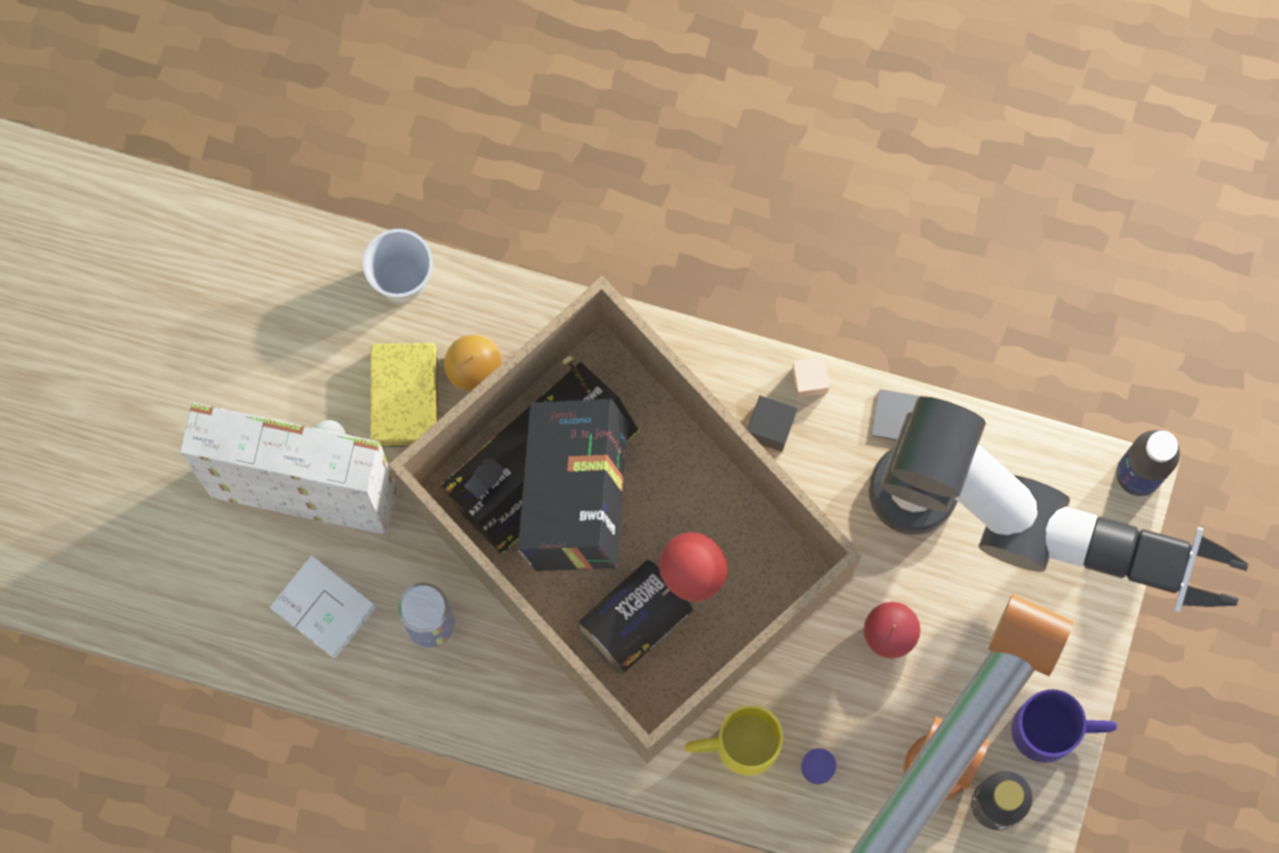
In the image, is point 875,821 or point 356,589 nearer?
point 875,821

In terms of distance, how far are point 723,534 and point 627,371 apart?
0.687ft

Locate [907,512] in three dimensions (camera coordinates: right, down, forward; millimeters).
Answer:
(289, 93, 3764)

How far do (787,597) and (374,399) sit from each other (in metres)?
0.50

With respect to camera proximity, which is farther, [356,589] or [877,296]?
[877,296]

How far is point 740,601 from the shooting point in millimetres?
3778

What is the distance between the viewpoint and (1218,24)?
15.814 feet

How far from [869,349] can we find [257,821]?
1.03 meters

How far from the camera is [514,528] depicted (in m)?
3.74

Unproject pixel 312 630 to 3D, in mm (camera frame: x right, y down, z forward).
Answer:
(-350, 219, 3744)

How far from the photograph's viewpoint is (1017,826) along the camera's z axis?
12.260ft

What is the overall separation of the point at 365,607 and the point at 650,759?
1.137 ft

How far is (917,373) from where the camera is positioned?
4728 mm

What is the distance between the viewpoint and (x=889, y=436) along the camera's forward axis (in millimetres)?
3805

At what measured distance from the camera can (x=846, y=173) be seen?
4.78 metres

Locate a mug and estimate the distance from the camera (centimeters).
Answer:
(1052,725), 375.3 centimeters

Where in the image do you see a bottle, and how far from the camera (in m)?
[1148,462], 3.671 m

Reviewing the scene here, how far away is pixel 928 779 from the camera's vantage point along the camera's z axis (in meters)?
3.13
